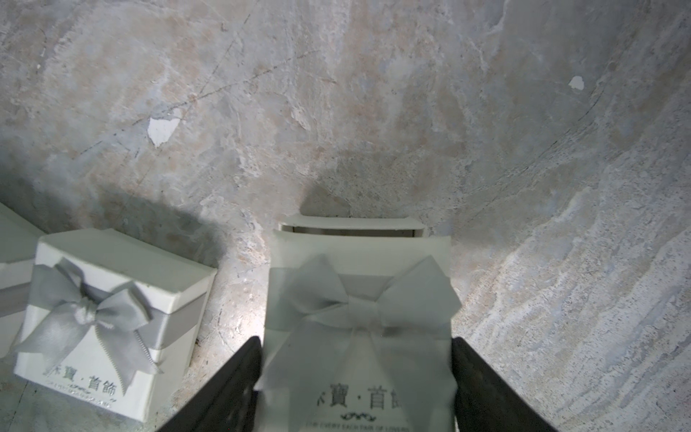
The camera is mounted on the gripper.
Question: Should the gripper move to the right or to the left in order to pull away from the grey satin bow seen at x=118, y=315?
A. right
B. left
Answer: A.

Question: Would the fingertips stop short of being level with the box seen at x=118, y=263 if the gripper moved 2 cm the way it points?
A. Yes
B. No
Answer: A.

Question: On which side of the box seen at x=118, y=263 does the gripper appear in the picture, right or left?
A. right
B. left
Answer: A.

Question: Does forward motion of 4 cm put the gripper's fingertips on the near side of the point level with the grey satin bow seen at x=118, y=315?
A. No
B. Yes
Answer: A.

